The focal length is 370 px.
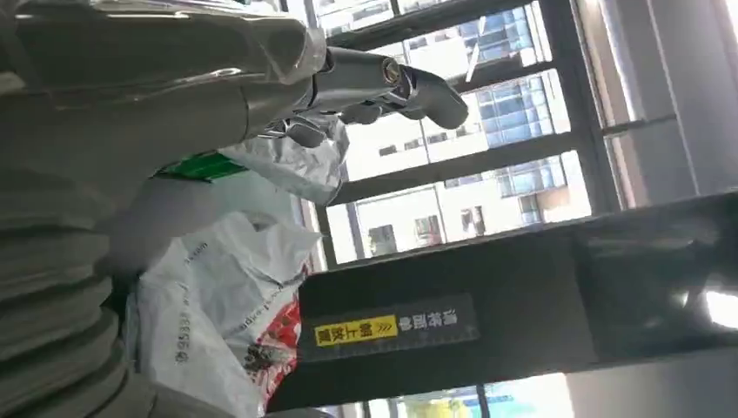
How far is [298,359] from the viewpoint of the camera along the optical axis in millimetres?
426

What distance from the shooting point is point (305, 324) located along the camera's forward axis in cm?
42.7
